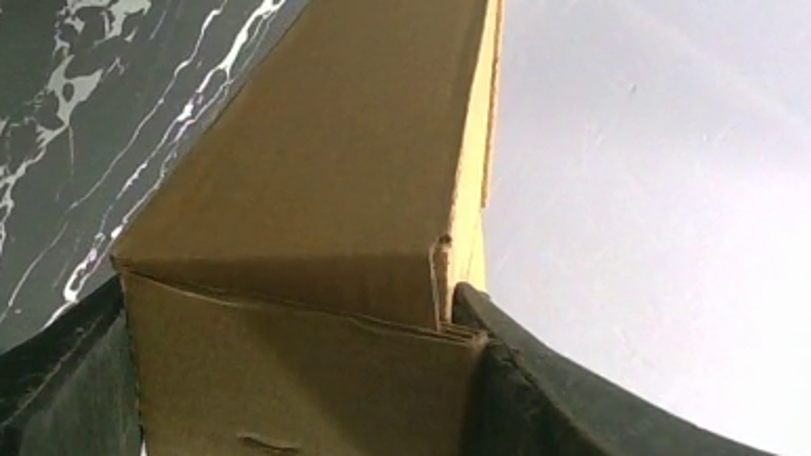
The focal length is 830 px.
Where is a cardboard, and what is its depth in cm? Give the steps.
Location: (295, 263)
Endpoints: (128, 304), (451, 324)
Size in pixels = sqrt((451 - 128)^2 + (324 - 304)^2) = 324 px
Actual size: about 4.7 cm
Distance from the camera = focal length * actual size / size in pixels = 830 * 4.7 / 324 = 12.0 cm
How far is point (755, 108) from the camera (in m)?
0.719
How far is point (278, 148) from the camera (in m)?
0.142
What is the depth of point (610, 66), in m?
0.744
